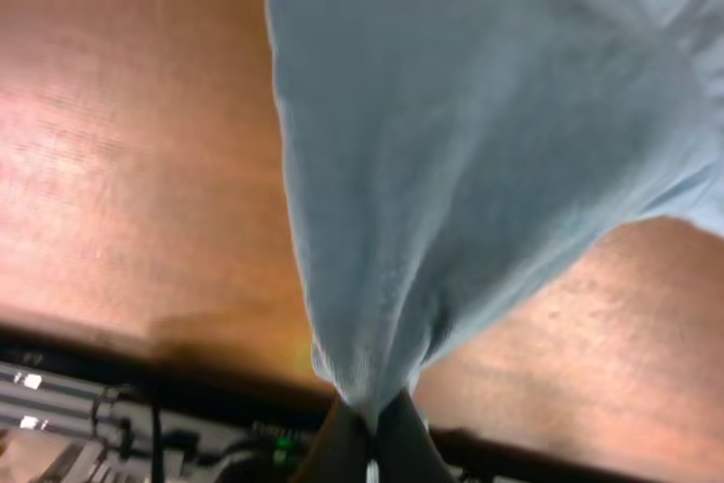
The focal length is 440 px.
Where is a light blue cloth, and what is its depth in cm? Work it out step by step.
Position in the image: (498, 128)
Edges: (291, 216), (714, 169)
Size in the image = √((714 − 291)² + (216 − 169)²) = 426 px
True size ≈ 19.5 cm
Distance from the camera = focal length × true size ÷ size in the image = 440 × 19.5 ÷ 426 = 20.1 cm
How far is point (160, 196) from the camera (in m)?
0.208
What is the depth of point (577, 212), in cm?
20.1
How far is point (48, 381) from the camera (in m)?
0.248
